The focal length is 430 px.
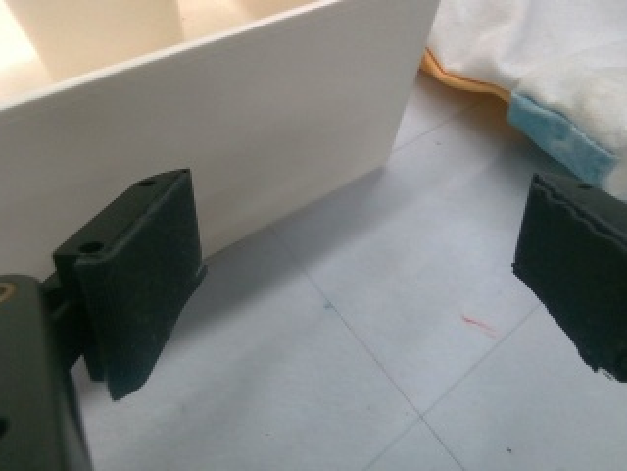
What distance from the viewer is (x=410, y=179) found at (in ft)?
0.635

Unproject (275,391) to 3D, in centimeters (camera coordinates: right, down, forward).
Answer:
(-1.2, 5.2, 14.2)

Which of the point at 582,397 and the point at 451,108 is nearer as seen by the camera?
the point at 582,397

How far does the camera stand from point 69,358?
0.072 m

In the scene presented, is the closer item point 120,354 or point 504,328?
point 120,354

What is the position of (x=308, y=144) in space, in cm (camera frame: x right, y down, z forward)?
(-0.2, -3.3, 15.3)

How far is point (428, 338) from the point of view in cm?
15.5

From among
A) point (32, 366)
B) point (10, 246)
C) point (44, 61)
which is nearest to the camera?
point (32, 366)

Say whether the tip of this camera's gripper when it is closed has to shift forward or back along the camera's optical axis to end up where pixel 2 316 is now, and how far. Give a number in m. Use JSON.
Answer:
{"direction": "back", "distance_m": 0.043}

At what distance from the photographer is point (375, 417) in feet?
0.458

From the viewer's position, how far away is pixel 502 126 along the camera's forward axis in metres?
0.217

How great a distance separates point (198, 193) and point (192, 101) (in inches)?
1.42

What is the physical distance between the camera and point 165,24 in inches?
8.91

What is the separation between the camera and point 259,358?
14.7 cm

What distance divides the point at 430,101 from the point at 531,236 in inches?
5.85

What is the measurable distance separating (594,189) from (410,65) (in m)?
0.086

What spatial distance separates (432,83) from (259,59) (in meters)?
0.148

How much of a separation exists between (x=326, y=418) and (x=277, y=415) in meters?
0.016

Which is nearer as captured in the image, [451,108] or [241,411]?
[241,411]

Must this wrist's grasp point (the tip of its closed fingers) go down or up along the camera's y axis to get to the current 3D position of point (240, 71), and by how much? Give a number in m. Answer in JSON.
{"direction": "up", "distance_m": 0.038}

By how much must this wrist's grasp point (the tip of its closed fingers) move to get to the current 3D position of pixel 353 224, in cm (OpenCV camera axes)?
(0.8, 0.0, 7.1)

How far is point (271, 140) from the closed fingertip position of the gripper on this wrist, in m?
0.049

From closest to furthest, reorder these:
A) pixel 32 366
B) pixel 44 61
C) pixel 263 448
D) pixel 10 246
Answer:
pixel 32 366 → pixel 10 246 → pixel 263 448 → pixel 44 61

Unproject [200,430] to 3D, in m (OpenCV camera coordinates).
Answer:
(-0.035, 0.061, 0.134)

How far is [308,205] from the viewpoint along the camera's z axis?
18.3cm

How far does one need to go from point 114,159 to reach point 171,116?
0.018 metres

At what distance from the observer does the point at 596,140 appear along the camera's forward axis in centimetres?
15.1
